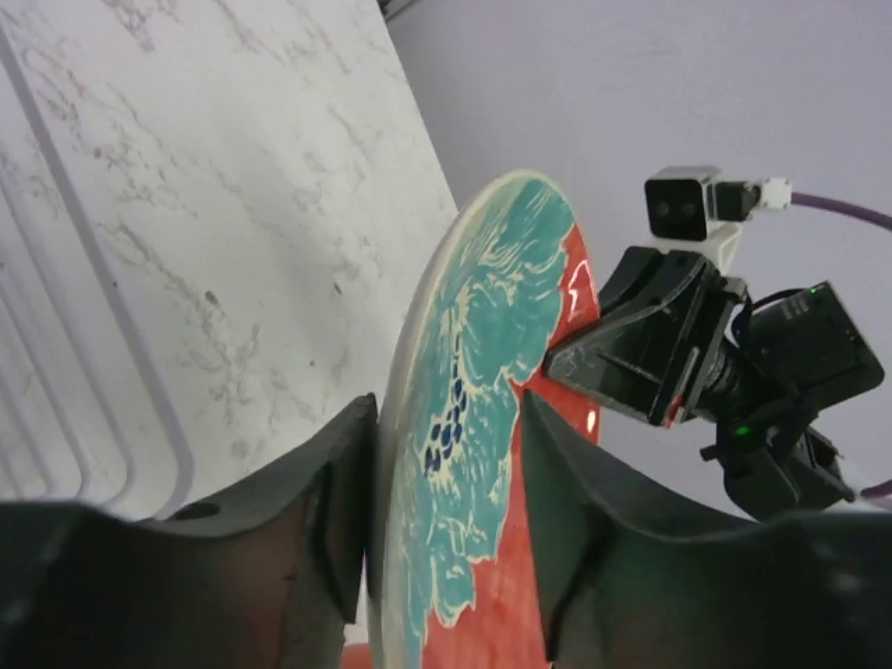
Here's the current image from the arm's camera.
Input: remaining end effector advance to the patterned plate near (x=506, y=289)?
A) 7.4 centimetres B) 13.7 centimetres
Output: A)
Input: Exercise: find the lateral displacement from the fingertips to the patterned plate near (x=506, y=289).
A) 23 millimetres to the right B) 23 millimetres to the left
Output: A)
